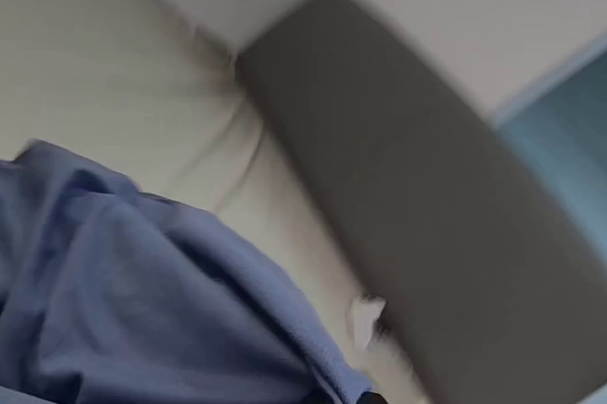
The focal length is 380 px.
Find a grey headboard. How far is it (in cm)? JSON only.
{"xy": [508, 315], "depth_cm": 71.6}
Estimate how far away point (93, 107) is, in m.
0.397
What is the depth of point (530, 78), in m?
0.891
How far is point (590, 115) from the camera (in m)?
3.045
